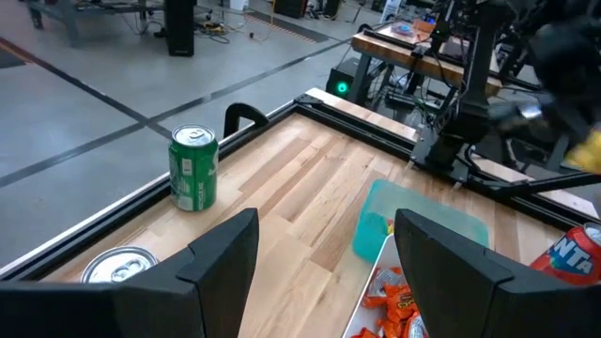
Question: Of two statements, 'the green can @ (194, 146) is left of the centre' and 'the green can @ (194, 146) is right of the centre', which is true, the second or the first? Answer in JSON.
Answer: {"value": "the first"}

Question: Is 'go left' good advice for getting the gripper to the green can @ (194, 146), judging by the camera view? Answer in JSON.
Answer: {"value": "yes"}

Question: Suppose a cable pulls the green can @ (194, 146) and the silver soda can @ (124, 261) toward the lens at the same speed. Does the silver soda can @ (124, 261) arrive first? Answer in JSON.
Answer: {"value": "yes"}

